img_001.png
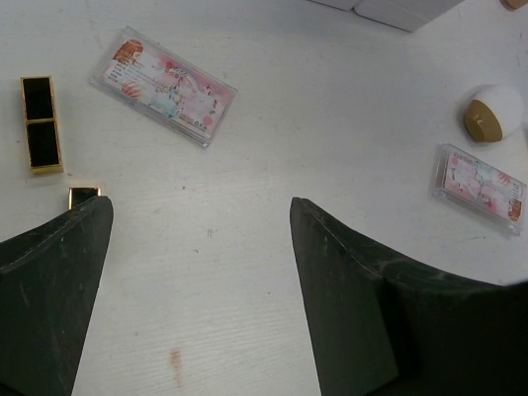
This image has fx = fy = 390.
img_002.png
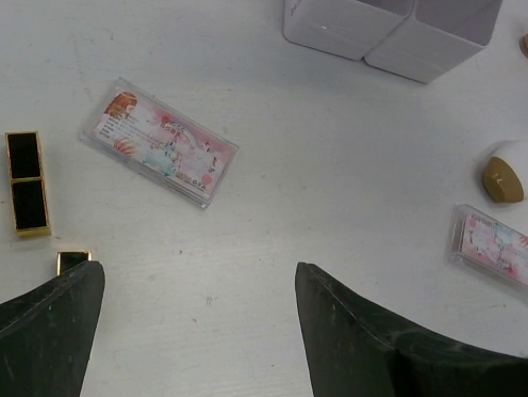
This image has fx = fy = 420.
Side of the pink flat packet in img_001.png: left.
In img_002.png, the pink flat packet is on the left.
